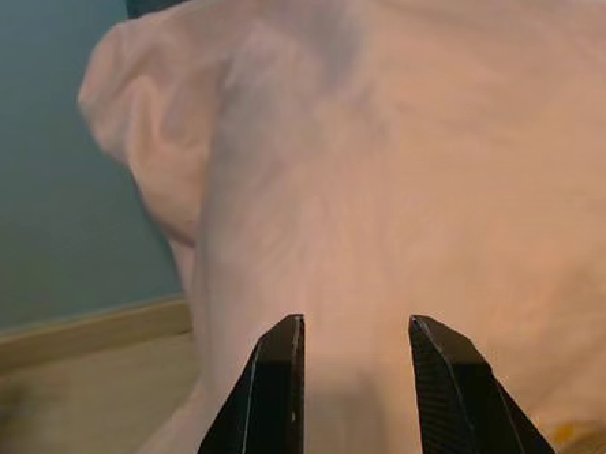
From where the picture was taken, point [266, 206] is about 0.23 m away.
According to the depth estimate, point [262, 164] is 0.25 m from the camera.
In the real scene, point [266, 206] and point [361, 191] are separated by 0.04 m, point to point.
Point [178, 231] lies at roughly 0.38 m from the camera.
